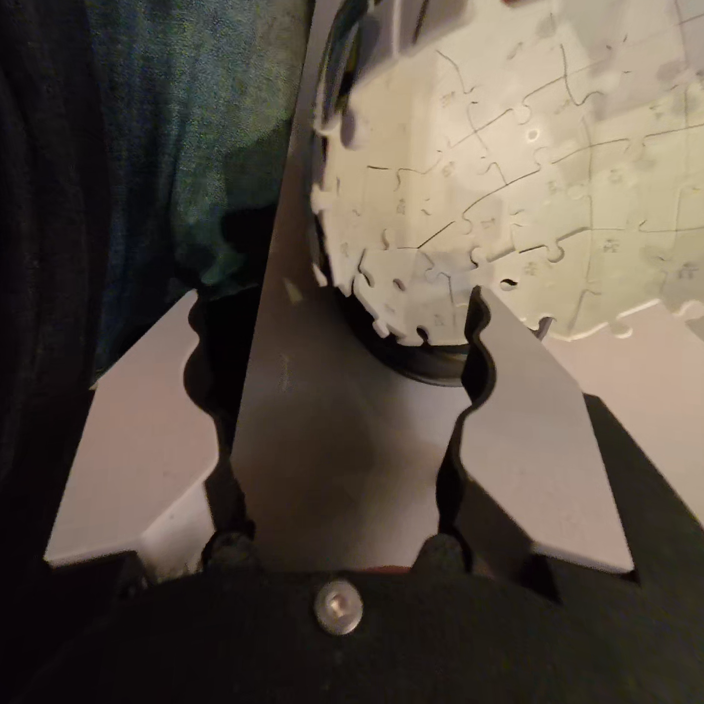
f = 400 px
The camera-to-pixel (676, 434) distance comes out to 17 centimeters.
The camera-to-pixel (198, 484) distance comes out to 7 centimeters.
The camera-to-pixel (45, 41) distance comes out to 12 centimeters.
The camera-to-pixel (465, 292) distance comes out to 15 centimeters.
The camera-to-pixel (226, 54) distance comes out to 16 centimeters.
